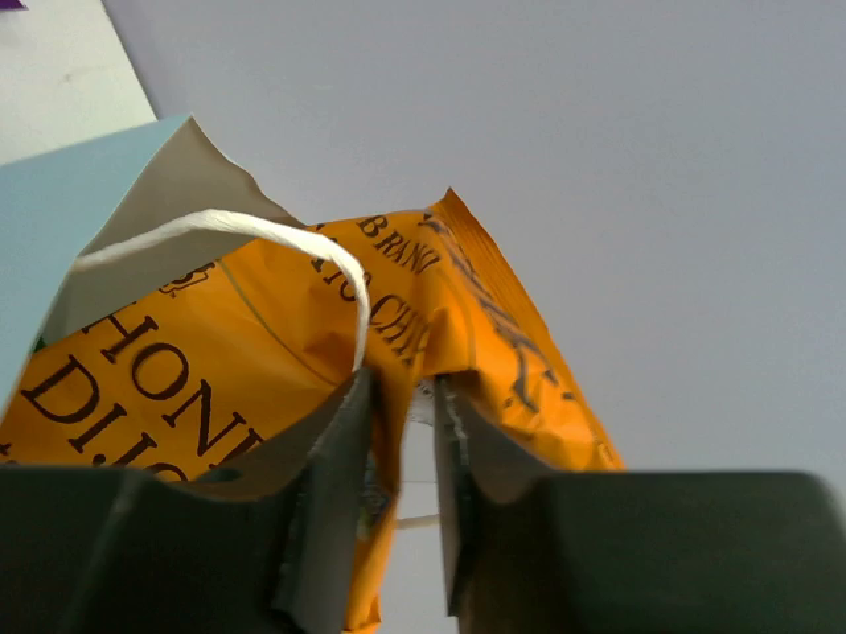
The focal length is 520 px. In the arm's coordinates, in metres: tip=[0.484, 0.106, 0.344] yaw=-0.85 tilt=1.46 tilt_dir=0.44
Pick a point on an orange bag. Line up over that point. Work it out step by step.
Orange bag: pixel (238, 370)
Going straight down, the gripper lands at: (401, 382)
Offset right in the image ≈ -0.018 m
Offset up in the image ≈ 0.004 m
Image right, in the arm's axes = (cos(yaw), sin(yaw)) = (cos(-0.85), sin(-0.85)) = (0.660, -0.751)
Image up, in the arm's axes = (-sin(yaw), cos(yaw)) = (0.751, 0.660)
Move = offset right × image right + offset up × image up = -0.018 × (0.660, -0.751) + 0.004 × (0.751, 0.660) = (-0.009, 0.016) m
New position = tip + move = (0.484, 0.106) + (-0.009, 0.016) = (0.475, 0.122) m
Length of the move = √((-0.009)² + 0.016²) = 0.018 m
Lined up before moving (within 0.02 m)? 0.018 < 0.02, so yes
